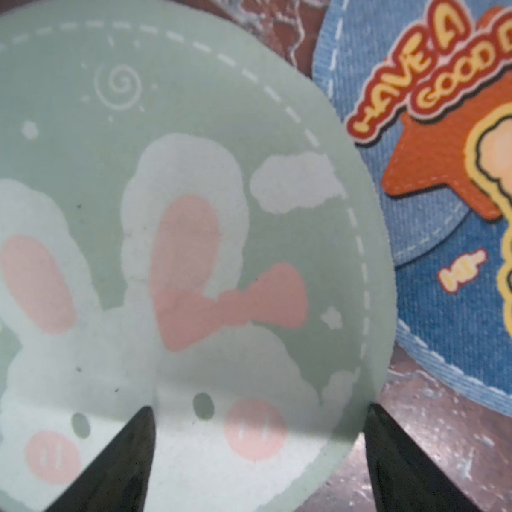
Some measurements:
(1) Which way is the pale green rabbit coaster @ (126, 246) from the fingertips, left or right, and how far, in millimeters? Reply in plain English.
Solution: Close to 42 mm to the left.
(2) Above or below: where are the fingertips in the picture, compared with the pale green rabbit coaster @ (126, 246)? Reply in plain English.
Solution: The fingertips appear below the pale green rabbit coaster @ (126, 246) in the picture.
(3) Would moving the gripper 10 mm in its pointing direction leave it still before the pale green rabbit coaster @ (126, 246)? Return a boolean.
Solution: true
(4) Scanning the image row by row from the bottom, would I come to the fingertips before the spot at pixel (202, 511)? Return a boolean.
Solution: False.
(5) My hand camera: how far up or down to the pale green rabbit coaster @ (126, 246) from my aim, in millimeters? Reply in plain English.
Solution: Around 49 mm up, I think.
